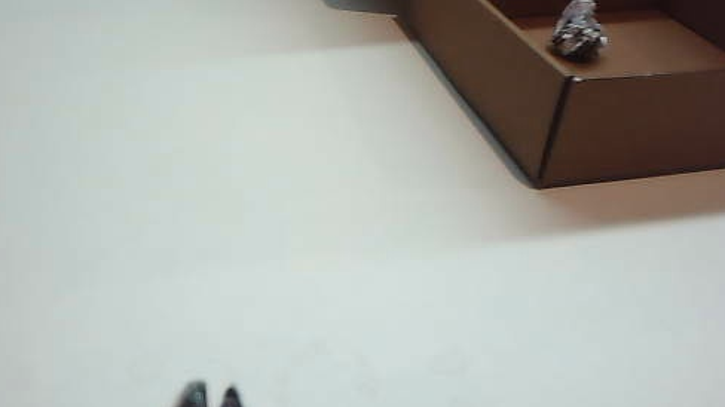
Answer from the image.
* **the paper ball seen at (577, 30) grasp width (mm):** 33
